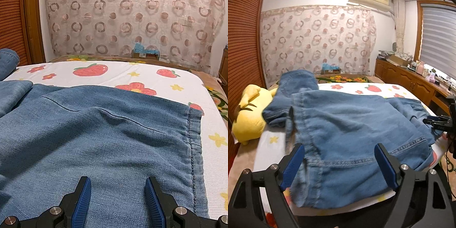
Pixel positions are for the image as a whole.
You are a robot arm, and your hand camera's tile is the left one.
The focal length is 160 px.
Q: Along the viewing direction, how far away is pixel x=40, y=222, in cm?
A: 6.2 cm
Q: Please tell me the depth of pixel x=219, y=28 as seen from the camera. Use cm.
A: 149.1 cm
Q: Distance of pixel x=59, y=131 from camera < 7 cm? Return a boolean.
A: false
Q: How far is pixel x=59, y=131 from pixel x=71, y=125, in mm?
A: 14 mm
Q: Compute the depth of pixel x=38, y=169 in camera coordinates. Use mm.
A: 144 mm
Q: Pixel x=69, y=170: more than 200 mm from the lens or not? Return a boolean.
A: false
